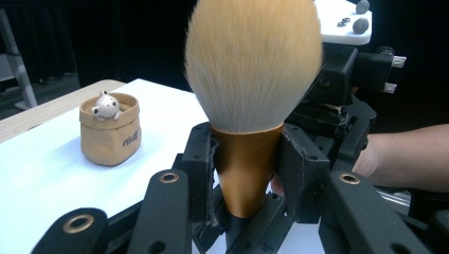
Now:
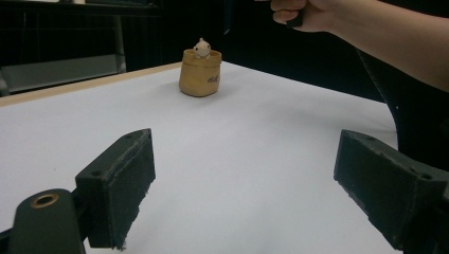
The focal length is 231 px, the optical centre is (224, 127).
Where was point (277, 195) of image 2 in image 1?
out of view
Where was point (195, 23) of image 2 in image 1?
[111, 15]
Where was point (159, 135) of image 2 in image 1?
out of view
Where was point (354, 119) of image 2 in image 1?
hidden
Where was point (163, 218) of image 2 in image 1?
out of view
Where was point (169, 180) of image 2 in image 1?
out of view
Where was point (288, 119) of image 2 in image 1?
hidden
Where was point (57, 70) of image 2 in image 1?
out of view
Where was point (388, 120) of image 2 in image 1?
hidden
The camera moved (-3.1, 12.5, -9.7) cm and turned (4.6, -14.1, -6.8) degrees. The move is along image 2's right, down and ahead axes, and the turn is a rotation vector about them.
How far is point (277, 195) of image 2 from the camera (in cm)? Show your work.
Same point in image 1: out of view, so can't triangulate
Depth by eye ~ 24.2 cm
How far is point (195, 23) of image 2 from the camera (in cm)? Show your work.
Same point in image 1: (111, 15)
Lens distortion: small
Without the rotation = (111, 15) rotated by (-4.6, 14.1, 6.8) degrees = (189, 36)
Disparity in y = 36 - 23 = 13 px
Pixels from centre = 36 - 127 = -91 px
Depth = (focal length * move down - pixels from centre * move ahead) / disparity = (231 * 12.5 - (-91) * (-9.7)) / 13 = (2887.5 - 882.7) / 13 = 2004.8 / 13 = 154.2 cm
